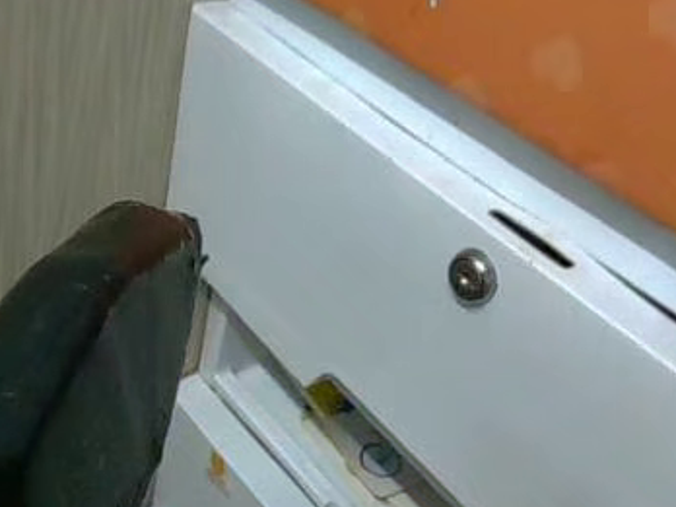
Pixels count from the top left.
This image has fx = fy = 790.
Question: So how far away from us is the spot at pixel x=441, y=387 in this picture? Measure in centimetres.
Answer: About 30.2cm from the camera.

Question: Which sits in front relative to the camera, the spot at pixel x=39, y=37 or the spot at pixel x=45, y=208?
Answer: The nearer one is the spot at pixel x=39, y=37.

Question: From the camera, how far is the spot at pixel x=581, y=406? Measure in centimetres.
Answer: 25.6cm, roughly.

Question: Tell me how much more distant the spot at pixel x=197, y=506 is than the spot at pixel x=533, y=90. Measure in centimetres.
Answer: 27.5cm more distance.

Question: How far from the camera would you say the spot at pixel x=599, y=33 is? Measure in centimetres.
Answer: 22.7cm or so.

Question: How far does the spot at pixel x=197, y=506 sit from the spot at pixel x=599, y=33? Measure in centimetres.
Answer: About 40.8cm, straight-line.

